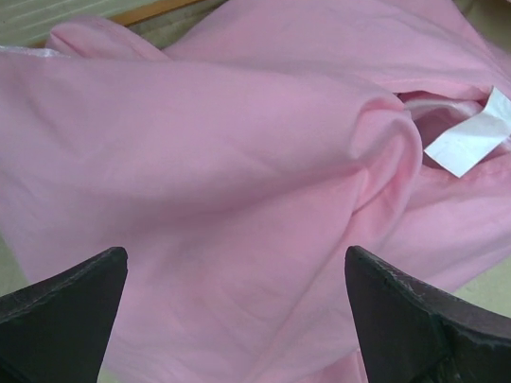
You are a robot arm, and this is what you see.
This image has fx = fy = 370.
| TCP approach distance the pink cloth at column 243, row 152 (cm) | 5 |
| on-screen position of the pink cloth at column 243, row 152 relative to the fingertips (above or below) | above |
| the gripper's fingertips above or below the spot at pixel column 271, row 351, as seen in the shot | above |
